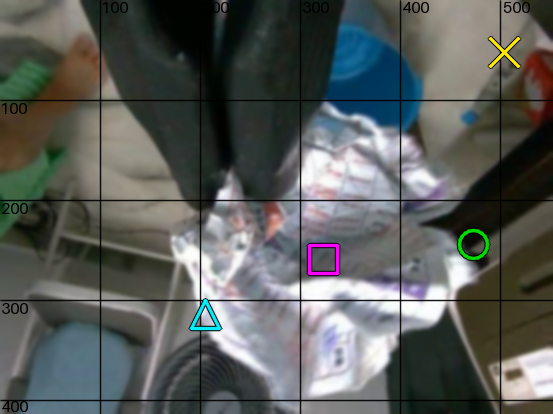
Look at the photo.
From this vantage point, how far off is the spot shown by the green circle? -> about 59.6 centimetres
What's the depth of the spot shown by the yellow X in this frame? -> about 85.7 centimetres
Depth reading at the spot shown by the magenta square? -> about 11.5 centimetres
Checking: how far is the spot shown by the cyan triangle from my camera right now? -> about 10.2 centimetres
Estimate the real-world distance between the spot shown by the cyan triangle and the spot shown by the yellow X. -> about 97.0 centimetres
